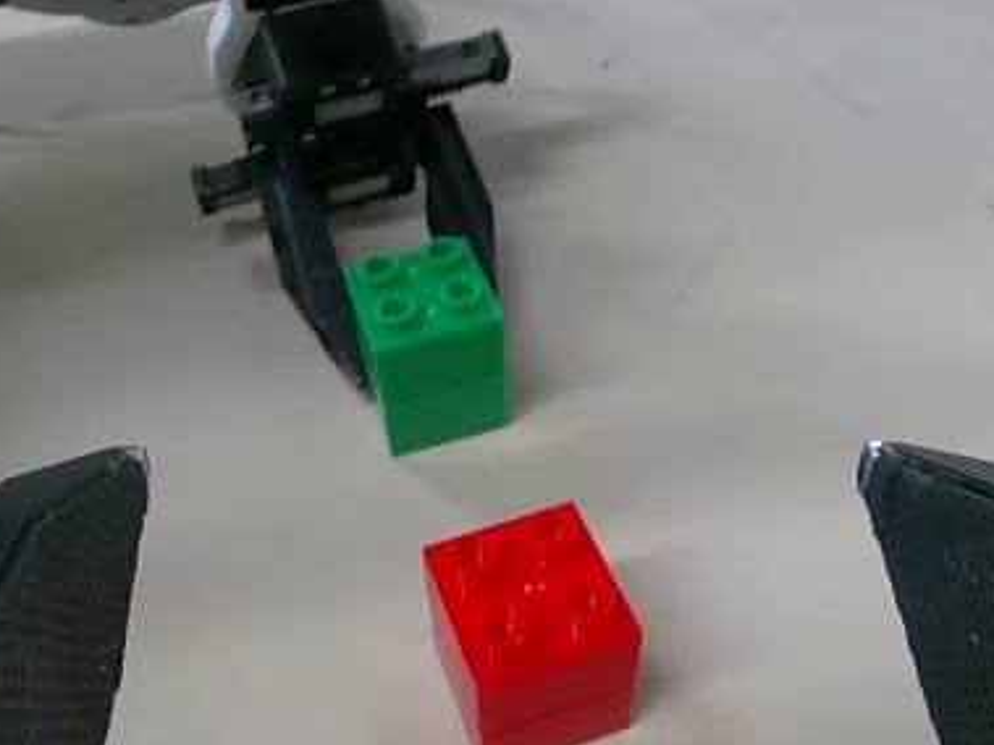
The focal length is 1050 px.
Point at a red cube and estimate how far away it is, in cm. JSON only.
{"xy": [533, 620], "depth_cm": 17.8}
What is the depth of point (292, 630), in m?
0.219
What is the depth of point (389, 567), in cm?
23.0
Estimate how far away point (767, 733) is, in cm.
19.5
